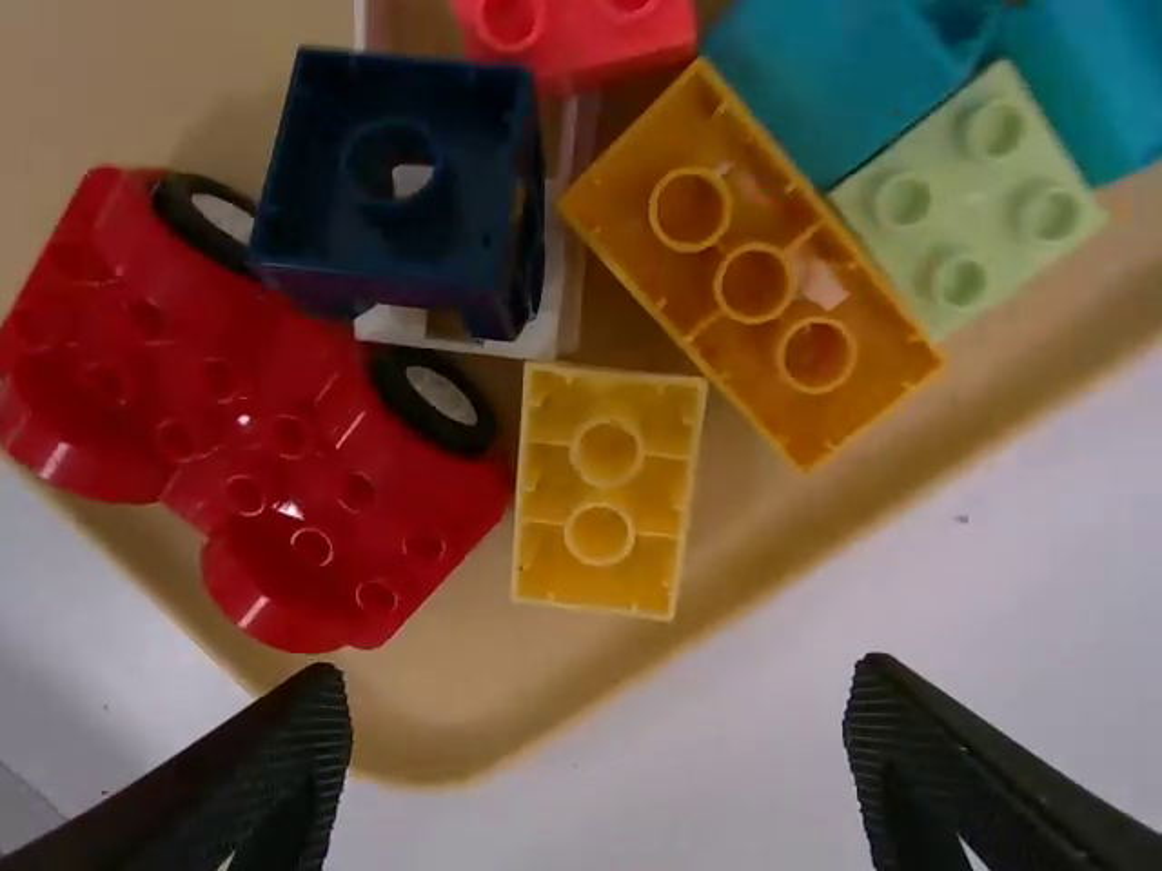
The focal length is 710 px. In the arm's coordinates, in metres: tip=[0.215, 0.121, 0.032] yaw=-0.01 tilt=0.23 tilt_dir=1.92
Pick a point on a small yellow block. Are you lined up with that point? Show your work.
Small yellow block: at (607, 489)
Where the gripper would land: (617, 571)
Error right in the image ≈ -0.001 m
Error up in the image ≈ 0.016 m
Image right, in the arm's axes = (cos(yaw), sin(yaw)) = (cos(-0.01), sin(-0.01)) = (1.000, -0.010)
Image up, in the arm's axes = (-sin(yaw), cos(yaw)) = (0.010, 1.000)
Move = error right × image right + error up × image up = -0.001 × (1.000, -0.010) + 0.016 × (0.010, 1.000) = (-0.001, 0.016) m
Goal = tip + move = (0.215, 0.121) + (-0.001, 0.016) = (0.214, 0.137) m
Length of the move = √((-0.001)² + 0.016²) = 0.016 m
Lined up (within 0.02 m)? 0.016 < 0.02, so yes
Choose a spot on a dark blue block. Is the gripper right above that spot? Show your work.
Dark blue block: at (325, 271)
Where the gripper would land: (617, 571)
Error right in the image ≈ -0.036 m
Error up in the image ≈ 0.057 m
Image right, in the arm's axes = (cos(yaw), sin(yaw)) = (cos(-0.01), sin(-0.01)) = (1.000, -0.010)
Image up, in the arm's axes = (-sin(yaw), cos(yaw)) = (0.010, 1.000)
Move = error right × image right + error up × image up = -0.036 × (1.000, -0.010) + 0.057 × (0.010, 1.000) = (-0.035, 0.057) m
Goal = tip + move = (0.215, 0.121) + (-0.035, 0.057) = (0.180, 0.178) m
Length of the move = √((-0.035)² + 0.057²) = 0.067 m
Lined up (within 0.02 m)? 0.067 ≥ 0.02, so no
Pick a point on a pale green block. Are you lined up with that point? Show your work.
Pale green block: at (990, 175)
Where the gripper would land: (617, 571)
Error right in the image ≈ 0.059 m
Error up in the image ≈ 0.070 m
Image right, in the arm's axes = (cos(yaw), sin(yaw)) = (cos(-0.01), sin(-0.01)) = (1.000, -0.010)
Image up, in the arm's axes = (-sin(yaw), cos(yaw)) = (0.010, 1.000)
Move = error right × image right + error up × image up = 0.059 × (1.000, -0.010) + 0.070 × (0.010, 1.000) = (0.060, 0.069) m
Goal = tip + move = (0.215, 0.121) + (0.060, 0.069) = (0.275, 0.190) m
Length of the move = √(0.060² + 0.069²) = 0.091 m
Lined up (within 0.02 m)? 0.091 ≥ 0.02, so no
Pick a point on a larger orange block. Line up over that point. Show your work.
Larger orange block: at (761, 238)
Where the gripper would land: (617, 571)
Error right in the image ≈ 0.024 m
Error up in the image ≈ 0.060 m
Image right, in the arm's axes = (cos(yaw), sin(yaw)) = (cos(-0.01), sin(-0.01)) = (1.000, -0.010)
Image up, in the arm's axes = (-sin(yaw), cos(yaw)) = (0.010, 1.000)
Move = error right × image right + error up × image up = 0.024 × (1.000, -0.010) + 0.060 × (0.010, 1.000) = (0.025, 0.060) m
Goal = tip + move = (0.215, 0.121) + (0.025, 0.060) = (0.240, 0.181) m
Length of the move = √(0.025² + 0.060²) = 0.065 m
Lined up before the move (within 0.02 m)? 0.065 ≥ 0.02, so no
